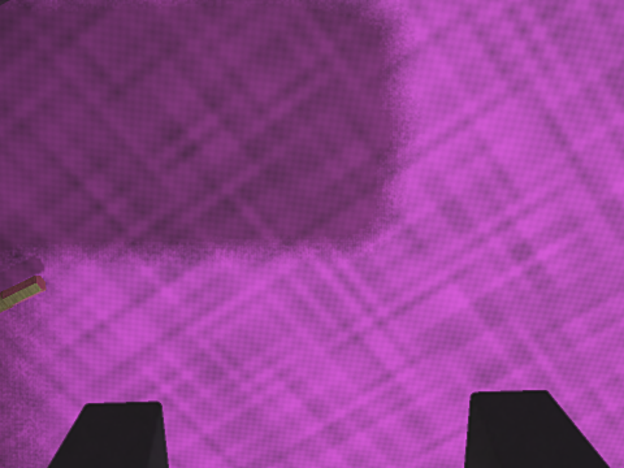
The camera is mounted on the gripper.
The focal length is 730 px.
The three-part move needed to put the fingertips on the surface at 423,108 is 3 cm to the right, 1 cm up and 10 cm forward.
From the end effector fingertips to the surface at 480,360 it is 13 cm.
